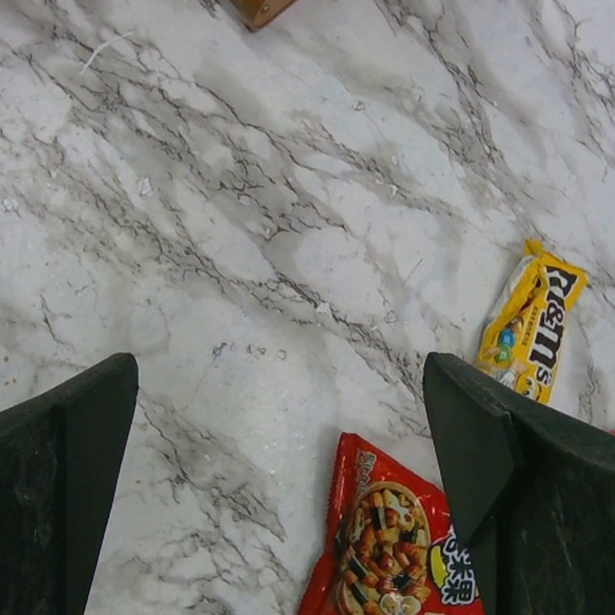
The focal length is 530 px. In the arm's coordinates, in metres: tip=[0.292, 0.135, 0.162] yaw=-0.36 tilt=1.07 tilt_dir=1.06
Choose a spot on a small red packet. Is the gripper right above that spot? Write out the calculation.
Small red packet: at (395, 560)
Where the gripper would land: (213, 374)
Offset right in the picture ≈ 0.086 m
Offset up in the picture ≈ -0.092 m
Picture right, in the arm's axes = (cos(yaw), sin(yaw)) = (cos(-0.36), sin(-0.36)) = (0.936, -0.352)
Picture up, in the arm's axes = (-sin(yaw), cos(yaw)) = (0.352, 0.936)
Move = offset right × picture right + offset up × picture up = 0.086 × (0.936, -0.352) + (-0.092) × (0.352, 0.936) = (0.048, -0.116) m
Goal = tip + move = (0.292, 0.135) + (0.048, -0.116) = (0.340, 0.019) m
Length of the move = √(0.048² + (-0.116)²) = 0.126 m
Lined up (within 0.02 m)? 0.126 ≥ 0.02, so no
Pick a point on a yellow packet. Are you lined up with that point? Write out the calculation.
Yellow packet: at (524, 324)
Where the gripper would land: (213, 374)
Offset right in the picture ≈ 0.186 m
Offset up in the picture ≈ 0.029 m
Picture right, in the arm's axes = (cos(yaw), sin(yaw)) = (cos(-0.36), sin(-0.36)) = (0.936, -0.352)
Picture up, in the arm's axes = (-sin(yaw), cos(yaw)) = (0.352, 0.936)
Move = offset right × picture right + offset up × picture up = 0.186 × (0.936, -0.352) + 0.029 × (0.352, 0.936) = (0.184, -0.038) m
Goal = tip + move = (0.292, 0.135) + (0.184, -0.038) = (0.476, 0.097) m
Length of the move = √(0.184² + (-0.038)²) = 0.188 m
Lined up (within 0.02 m)? 0.188 ≥ 0.02, so no
